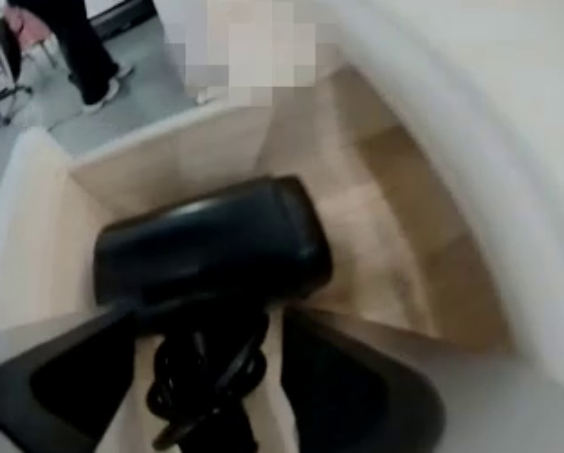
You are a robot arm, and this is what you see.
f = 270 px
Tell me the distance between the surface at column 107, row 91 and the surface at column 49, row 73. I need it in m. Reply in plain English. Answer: In the real scene, the surface at column 107, row 91 and the surface at column 49, row 73 are separated by 0.929 m, point to point.
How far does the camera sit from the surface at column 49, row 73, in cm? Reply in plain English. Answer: Measured from the camera, the surface at column 49, row 73 is 138.0 cm away.
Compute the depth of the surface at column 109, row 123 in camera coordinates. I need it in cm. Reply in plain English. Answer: The estimated depth of the surface at column 109, row 123 from the camera is 113.2 cm.
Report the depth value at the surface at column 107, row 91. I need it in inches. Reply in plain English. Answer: From the lens, the surface at column 107, row 91 is about 46.4 in away.
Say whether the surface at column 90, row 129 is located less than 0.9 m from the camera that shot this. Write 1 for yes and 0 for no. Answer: 0
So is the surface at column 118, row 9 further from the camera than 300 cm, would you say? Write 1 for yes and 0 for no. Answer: 0
